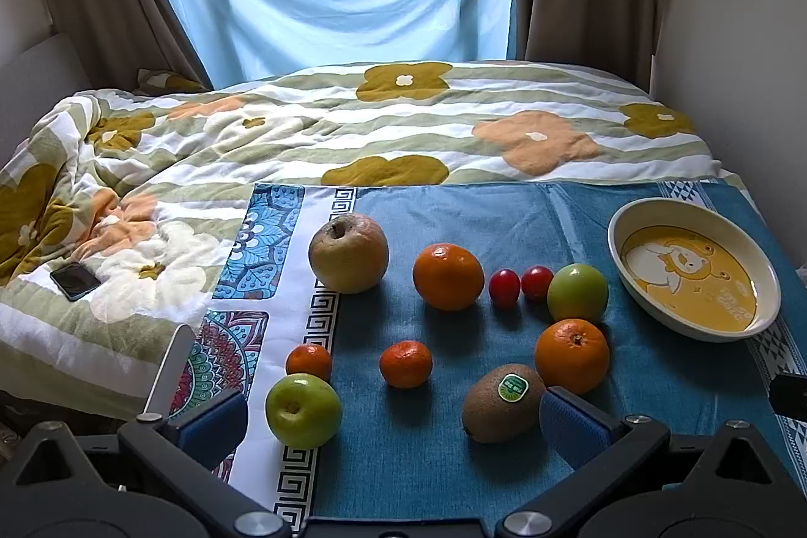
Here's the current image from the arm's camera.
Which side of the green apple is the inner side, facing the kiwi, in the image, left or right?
right
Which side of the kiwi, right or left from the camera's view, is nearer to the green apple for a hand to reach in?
left
